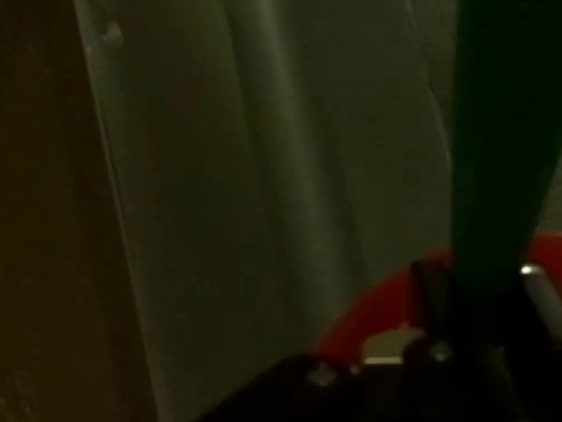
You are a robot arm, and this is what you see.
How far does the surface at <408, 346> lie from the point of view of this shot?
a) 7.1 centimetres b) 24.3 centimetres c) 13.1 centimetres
c

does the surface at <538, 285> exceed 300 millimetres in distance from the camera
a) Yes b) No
b

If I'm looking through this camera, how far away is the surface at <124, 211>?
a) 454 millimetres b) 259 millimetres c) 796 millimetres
b

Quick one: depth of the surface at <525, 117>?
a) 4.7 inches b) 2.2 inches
a

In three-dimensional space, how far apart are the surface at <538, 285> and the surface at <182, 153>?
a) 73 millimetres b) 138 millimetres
b

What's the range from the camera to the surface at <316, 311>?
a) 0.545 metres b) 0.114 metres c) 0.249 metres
c

